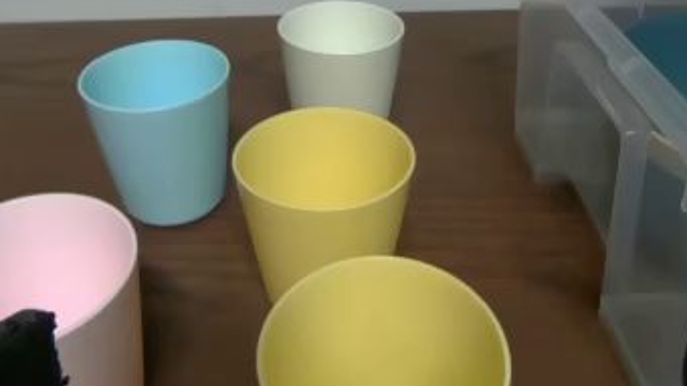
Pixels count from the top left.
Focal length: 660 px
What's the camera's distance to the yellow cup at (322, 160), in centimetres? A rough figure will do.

Around 32 centimetres.

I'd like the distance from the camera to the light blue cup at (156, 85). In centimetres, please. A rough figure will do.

Around 36 centimetres.

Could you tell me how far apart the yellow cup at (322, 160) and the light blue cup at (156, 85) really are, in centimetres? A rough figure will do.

Around 11 centimetres.

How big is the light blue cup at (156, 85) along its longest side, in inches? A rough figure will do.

Around 4 inches.

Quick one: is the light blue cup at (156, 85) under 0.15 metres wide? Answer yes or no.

Yes.

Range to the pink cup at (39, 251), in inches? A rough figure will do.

Around 10 inches.

